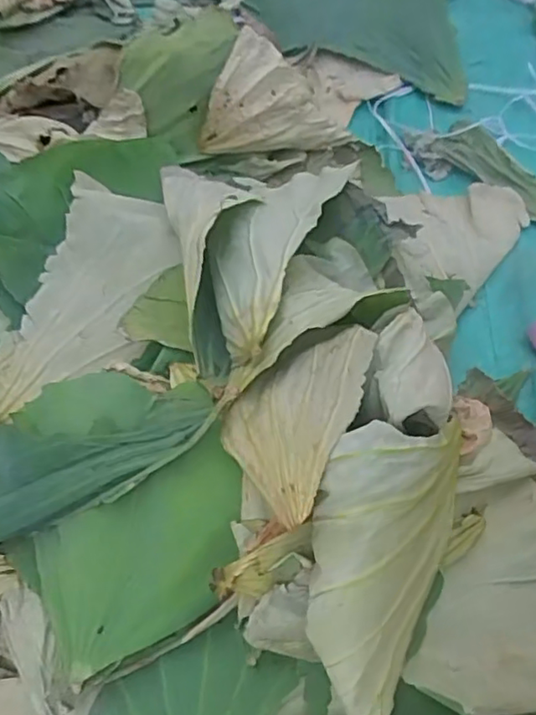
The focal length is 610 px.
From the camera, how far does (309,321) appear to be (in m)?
0.557

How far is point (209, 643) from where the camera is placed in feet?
1.629

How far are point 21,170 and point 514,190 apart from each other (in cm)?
63.1

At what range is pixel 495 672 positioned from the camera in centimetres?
47.1

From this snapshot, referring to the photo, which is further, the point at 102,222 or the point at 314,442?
the point at 102,222

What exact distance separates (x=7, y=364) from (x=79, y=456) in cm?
21.2

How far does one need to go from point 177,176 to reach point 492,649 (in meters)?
0.649

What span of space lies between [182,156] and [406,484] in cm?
62.2

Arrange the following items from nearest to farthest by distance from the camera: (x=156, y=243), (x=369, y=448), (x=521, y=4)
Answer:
(x=369, y=448) < (x=156, y=243) < (x=521, y=4)

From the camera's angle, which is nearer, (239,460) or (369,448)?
(369,448)

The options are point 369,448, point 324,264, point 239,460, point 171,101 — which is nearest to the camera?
point 369,448

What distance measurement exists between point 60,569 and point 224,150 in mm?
596

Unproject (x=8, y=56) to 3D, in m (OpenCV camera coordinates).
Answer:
(-0.427, -0.489, 1.172)

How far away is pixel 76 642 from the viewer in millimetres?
502

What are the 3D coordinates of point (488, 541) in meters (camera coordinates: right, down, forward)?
(0.211, 0.176, 0.542)

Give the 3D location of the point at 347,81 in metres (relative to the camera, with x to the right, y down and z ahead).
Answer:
(0.124, -0.394, 0.971)

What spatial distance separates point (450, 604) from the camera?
50.0 cm

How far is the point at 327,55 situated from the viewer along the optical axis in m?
1.018

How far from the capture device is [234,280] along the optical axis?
64.6cm

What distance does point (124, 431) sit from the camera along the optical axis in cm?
57.9

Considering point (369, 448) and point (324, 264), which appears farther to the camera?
point (324, 264)

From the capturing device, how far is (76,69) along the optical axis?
0.954m

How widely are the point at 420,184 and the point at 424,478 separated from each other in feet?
1.738
